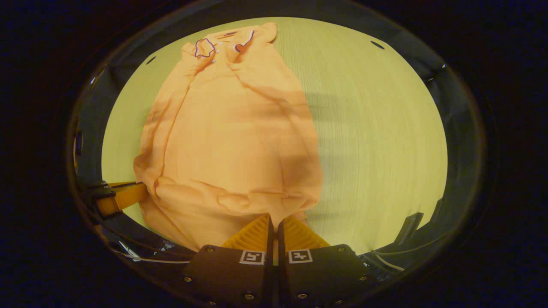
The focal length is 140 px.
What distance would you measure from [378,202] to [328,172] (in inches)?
3.79

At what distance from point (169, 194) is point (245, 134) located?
0.465ft

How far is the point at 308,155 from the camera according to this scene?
141 mm

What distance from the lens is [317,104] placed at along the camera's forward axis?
0.158 m

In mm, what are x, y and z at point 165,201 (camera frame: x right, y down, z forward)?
(-158, 72, 143)

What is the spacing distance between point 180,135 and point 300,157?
6.16 inches

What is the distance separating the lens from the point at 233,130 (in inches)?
5.90

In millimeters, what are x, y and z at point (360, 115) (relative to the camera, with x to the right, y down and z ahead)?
(116, -66, 153)

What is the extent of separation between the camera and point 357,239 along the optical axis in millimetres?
136

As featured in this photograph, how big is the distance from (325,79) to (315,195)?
0.596 ft

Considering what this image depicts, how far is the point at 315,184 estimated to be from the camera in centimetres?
13.7

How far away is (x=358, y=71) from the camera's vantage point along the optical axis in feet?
0.539

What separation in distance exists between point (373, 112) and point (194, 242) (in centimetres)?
34.7

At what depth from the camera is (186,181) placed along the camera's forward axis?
146 millimetres

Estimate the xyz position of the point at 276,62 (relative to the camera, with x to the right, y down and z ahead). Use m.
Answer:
(0.003, -0.169, 0.165)

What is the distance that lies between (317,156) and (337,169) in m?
0.032

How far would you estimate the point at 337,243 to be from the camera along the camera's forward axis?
139 mm

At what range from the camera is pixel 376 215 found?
138mm
